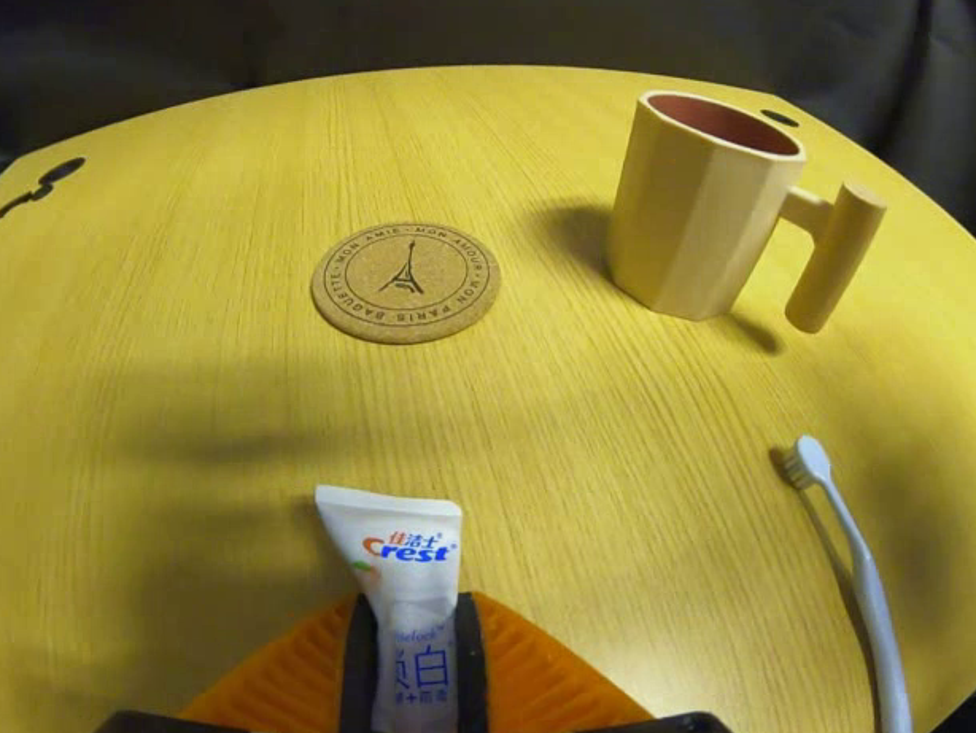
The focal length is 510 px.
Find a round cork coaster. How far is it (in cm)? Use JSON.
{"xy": [402, 290], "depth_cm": 22.8}
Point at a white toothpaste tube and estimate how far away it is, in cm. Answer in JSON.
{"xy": [396, 536], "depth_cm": 14.5}
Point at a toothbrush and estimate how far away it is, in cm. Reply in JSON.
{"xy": [806, 465], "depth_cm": 15.2}
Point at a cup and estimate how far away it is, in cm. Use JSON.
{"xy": [714, 162], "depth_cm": 14.6}
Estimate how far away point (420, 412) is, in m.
0.186
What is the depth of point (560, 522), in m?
0.157
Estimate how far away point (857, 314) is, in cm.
21.7
